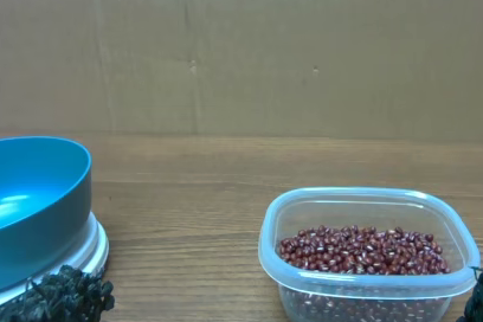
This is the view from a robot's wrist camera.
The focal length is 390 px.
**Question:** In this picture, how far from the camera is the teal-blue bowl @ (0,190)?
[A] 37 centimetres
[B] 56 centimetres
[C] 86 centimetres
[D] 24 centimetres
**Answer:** A

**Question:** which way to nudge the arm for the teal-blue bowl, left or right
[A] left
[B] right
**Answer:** A

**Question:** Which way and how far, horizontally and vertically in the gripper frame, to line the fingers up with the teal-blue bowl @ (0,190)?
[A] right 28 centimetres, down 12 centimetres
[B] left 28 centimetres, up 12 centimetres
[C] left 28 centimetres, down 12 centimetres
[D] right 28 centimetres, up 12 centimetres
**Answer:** C

